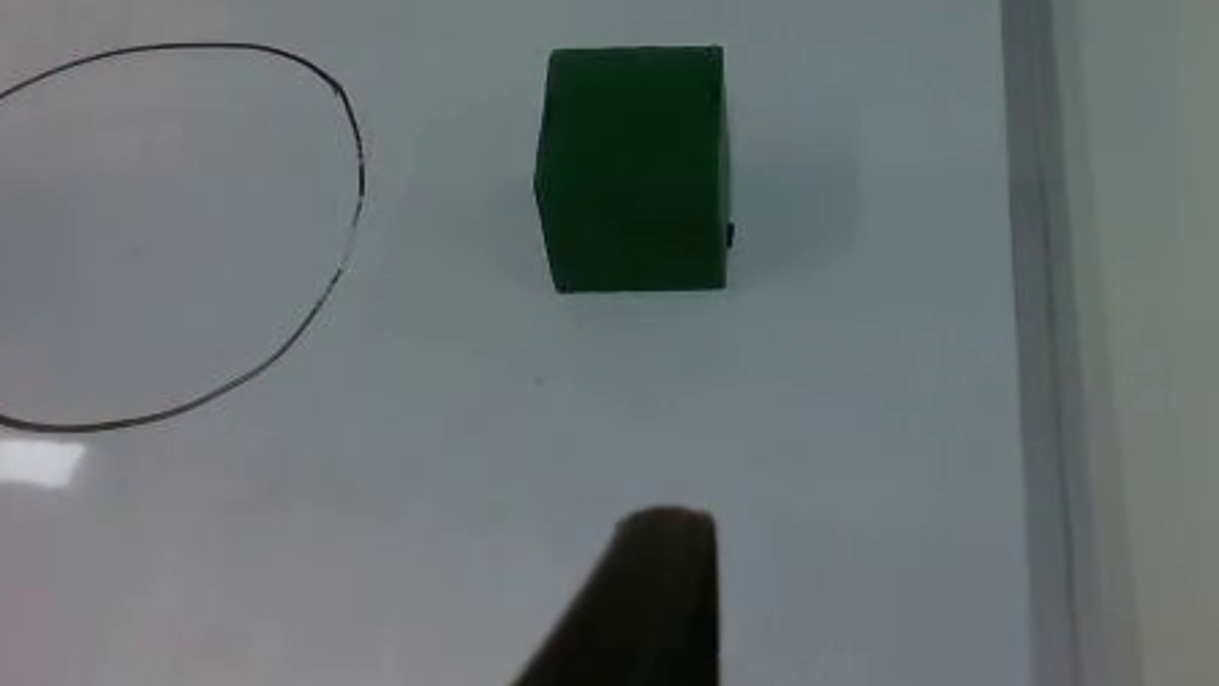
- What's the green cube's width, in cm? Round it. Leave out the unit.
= 5
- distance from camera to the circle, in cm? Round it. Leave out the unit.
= 50
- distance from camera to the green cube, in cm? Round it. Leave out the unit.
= 44
